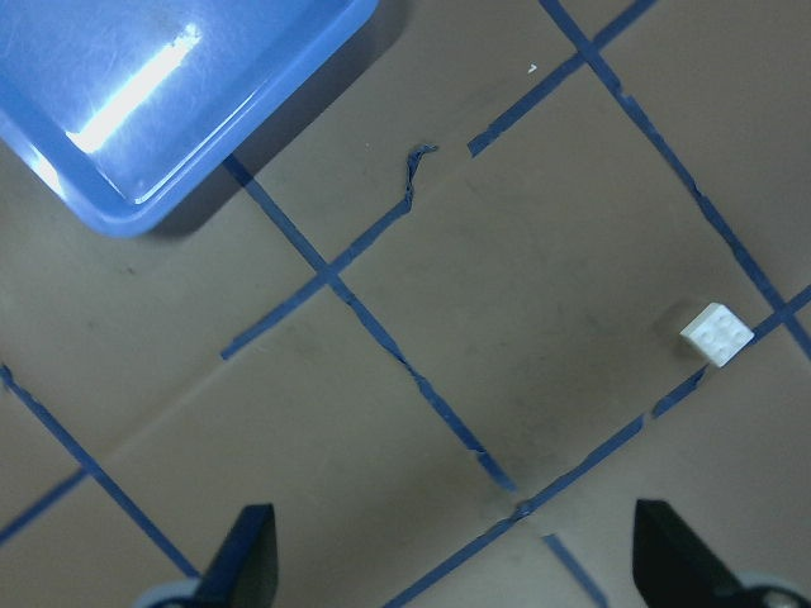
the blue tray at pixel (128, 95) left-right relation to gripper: left
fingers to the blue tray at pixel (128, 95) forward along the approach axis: 26.9 centimeters
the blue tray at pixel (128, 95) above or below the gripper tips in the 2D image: above
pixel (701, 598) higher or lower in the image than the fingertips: lower
